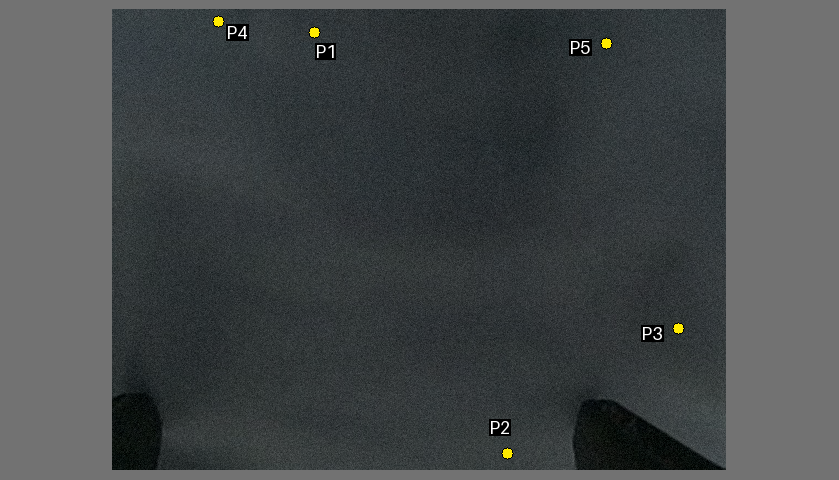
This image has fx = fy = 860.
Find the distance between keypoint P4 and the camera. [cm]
11.5

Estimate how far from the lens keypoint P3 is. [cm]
14.3

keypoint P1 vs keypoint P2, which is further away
keypoint P2

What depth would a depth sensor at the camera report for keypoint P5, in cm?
11.8

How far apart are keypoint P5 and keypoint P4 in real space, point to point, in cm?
5.2

